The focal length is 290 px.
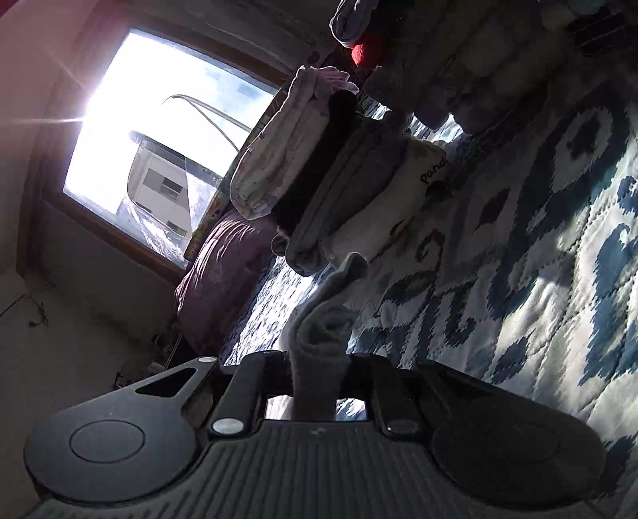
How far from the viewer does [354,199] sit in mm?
359

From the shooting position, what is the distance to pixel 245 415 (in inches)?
2.38

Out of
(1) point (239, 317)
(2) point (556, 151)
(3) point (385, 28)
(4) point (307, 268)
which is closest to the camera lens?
(2) point (556, 151)

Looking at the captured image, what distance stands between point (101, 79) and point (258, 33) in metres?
1.147

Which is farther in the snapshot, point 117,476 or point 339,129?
point 339,129

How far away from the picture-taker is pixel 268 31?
125.2 cm

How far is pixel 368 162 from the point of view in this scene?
0.335 meters

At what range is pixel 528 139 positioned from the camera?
7.92 inches

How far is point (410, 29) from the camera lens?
220 millimetres

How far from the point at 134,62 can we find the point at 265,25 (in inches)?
36.70

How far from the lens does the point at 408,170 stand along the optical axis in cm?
31.6

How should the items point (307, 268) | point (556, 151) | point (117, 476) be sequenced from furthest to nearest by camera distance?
point (307, 268) → point (556, 151) → point (117, 476)

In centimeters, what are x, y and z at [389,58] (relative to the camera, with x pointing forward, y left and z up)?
(25.8, -8.2, 23.1)

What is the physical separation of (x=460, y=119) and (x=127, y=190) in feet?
6.660

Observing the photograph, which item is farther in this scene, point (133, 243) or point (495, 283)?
point (133, 243)

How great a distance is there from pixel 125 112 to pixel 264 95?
0.975 m

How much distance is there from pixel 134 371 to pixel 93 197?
132.1 centimetres

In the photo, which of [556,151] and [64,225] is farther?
[64,225]

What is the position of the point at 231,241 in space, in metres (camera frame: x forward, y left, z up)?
(1.305, 0.376, 0.126)

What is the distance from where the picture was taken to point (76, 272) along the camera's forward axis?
185.3 cm

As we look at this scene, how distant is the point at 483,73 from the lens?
0.230 m

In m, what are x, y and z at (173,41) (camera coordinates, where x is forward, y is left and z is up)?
(1.281, 0.880, 1.416)

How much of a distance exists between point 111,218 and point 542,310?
2.311m
